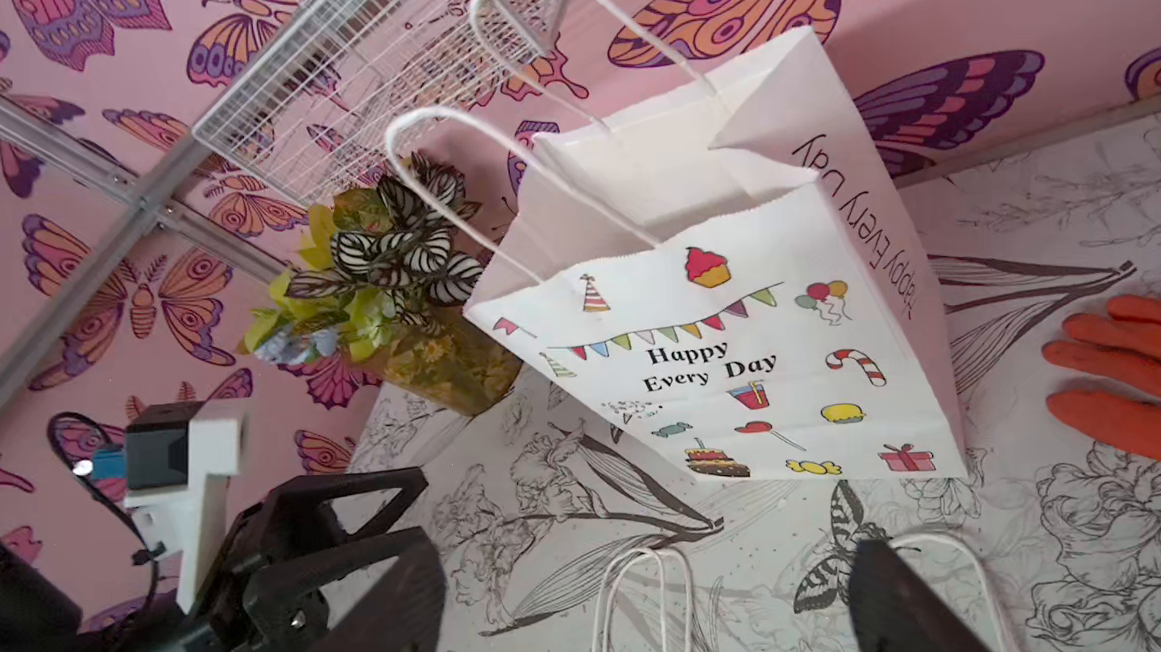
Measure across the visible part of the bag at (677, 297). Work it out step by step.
True size: about 25.8 cm
Opposite edges: (517, 354), (907, 217)
Size in the image = sqrt((907 - 517)^2 + (354 - 217)^2) = 413 px
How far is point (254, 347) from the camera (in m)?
0.52
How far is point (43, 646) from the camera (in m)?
0.24
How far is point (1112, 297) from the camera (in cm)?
34.4
